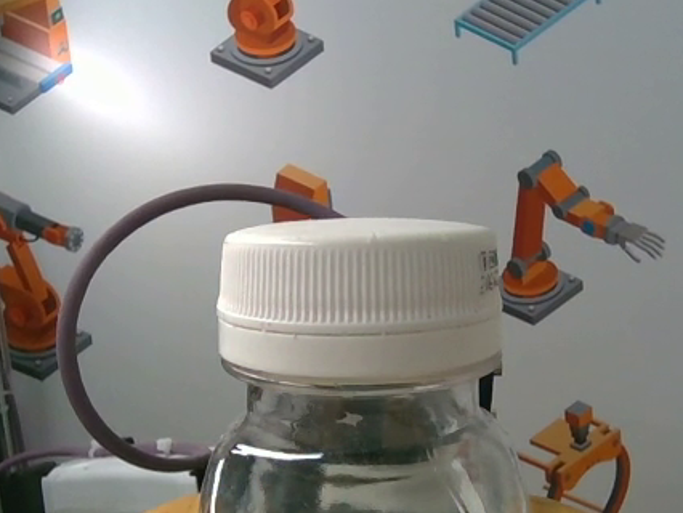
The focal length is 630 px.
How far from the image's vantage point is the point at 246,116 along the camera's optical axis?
72.5cm

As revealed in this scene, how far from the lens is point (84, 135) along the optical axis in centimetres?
72.2

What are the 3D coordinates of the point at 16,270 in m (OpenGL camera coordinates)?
(-0.366, -0.016, -0.723)

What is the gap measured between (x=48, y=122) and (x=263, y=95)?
0.240 metres

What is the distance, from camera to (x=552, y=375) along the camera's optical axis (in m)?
0.739

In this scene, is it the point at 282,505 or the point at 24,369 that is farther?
the point at 24,369

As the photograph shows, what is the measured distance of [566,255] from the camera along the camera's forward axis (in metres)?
0.737

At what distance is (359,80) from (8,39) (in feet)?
1.270

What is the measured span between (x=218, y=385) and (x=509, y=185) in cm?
40.9

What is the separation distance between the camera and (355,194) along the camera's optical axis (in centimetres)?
72.9

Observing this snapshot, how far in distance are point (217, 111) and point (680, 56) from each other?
1.753 ft

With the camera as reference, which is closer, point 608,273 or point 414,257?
point 414,257

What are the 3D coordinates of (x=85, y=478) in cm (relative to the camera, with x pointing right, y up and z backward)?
(-16.4, -14.2, -39.9)

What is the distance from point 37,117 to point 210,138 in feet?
0.629

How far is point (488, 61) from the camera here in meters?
0.727

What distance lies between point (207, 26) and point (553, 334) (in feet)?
1.735

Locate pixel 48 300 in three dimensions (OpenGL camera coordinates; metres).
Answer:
(-0.332, -0.051, -0.724)

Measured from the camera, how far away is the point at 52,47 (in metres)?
0.719

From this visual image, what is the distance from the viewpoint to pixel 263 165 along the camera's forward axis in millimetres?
726

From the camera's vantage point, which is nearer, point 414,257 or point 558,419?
point 414,257

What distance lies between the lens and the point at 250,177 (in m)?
0.726
